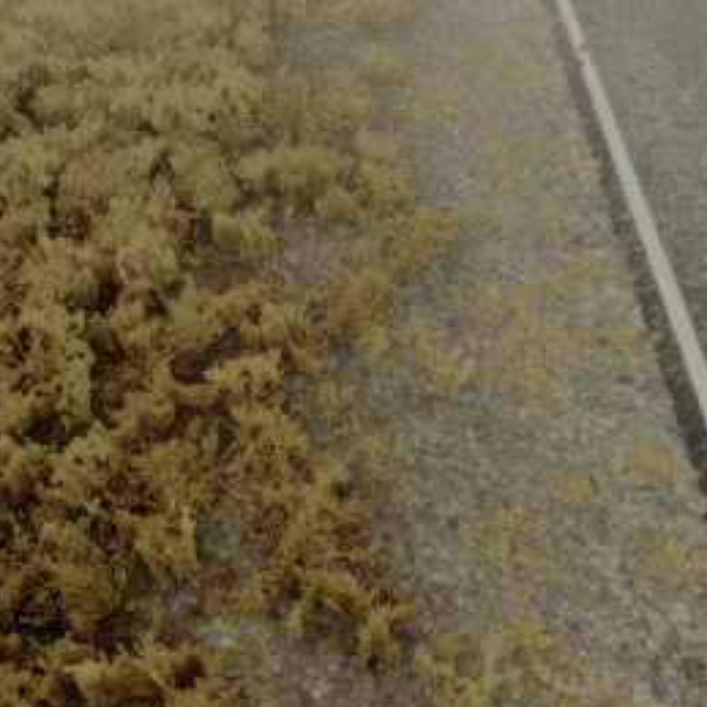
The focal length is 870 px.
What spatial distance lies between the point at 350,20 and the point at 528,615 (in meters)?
7.51

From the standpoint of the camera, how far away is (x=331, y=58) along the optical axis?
961 centimetres

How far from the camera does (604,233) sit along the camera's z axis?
7.93 m

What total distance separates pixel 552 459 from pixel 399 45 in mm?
6034

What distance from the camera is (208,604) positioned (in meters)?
5.07

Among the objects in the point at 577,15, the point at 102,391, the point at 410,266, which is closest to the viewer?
the point at 102,391

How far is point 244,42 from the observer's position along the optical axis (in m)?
9.13

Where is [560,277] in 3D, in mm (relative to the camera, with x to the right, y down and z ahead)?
(1811, -681, 7415)

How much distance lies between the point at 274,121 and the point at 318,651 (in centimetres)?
478

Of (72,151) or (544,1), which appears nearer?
(72,151)

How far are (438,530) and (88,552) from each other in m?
2.06

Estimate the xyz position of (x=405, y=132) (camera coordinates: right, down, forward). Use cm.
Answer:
(55, -228, 873)

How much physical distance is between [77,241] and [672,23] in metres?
8.57

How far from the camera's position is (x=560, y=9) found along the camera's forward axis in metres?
11.2

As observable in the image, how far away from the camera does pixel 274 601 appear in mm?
5086

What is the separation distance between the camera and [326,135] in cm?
841

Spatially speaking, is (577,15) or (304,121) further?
(577,15)

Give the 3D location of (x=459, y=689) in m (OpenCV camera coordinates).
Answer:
(0.59, 1.80, 4.86)

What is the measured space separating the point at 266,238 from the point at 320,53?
3.65m

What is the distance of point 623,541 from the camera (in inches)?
222

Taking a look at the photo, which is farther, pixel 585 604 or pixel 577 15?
pixel 577 15

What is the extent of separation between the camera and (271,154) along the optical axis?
7700 millimetres

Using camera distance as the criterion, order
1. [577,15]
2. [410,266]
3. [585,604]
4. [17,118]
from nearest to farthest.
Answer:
[585,604] → [410,266] → [17,118] → [577,15]
